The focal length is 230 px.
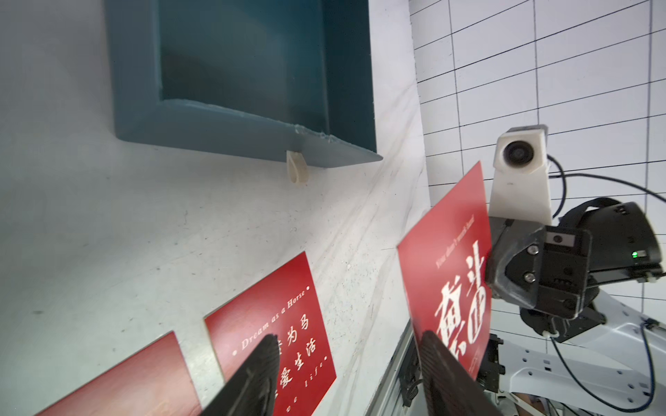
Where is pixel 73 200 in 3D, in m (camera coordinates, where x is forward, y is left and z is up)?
(0.104, 0.120, 0.003)

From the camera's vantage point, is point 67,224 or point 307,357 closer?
point 67,224

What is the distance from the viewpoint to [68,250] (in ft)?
0.335

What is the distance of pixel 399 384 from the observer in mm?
401

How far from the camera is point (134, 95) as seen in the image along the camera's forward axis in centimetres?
9.6

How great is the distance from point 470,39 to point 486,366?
0.656m

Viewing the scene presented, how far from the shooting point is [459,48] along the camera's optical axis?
0.577 meters

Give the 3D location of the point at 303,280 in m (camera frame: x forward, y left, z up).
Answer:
(0.224, 0.036, -0.065)

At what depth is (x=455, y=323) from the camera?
12.2 cm

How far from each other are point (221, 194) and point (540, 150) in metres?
0.248

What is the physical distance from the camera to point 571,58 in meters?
0.481

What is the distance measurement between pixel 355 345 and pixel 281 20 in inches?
13.53

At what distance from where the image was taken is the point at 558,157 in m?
0.523

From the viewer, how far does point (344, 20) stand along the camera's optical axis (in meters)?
0.246

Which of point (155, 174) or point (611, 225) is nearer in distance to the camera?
point (155, 174)

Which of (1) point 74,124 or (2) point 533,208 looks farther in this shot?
(2) point 533,208

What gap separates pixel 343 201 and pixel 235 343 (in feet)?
0.591

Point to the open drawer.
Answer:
(216, 126)
